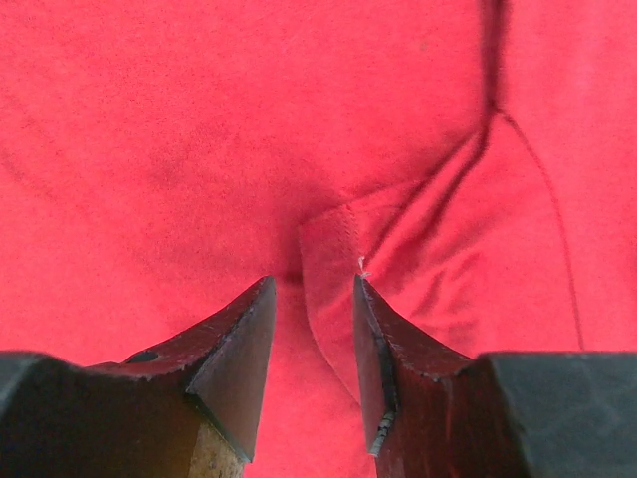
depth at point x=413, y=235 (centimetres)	17
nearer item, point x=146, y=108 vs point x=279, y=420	point x=146, y=108
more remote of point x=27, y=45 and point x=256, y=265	point x=256, y=265
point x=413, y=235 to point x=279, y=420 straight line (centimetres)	13
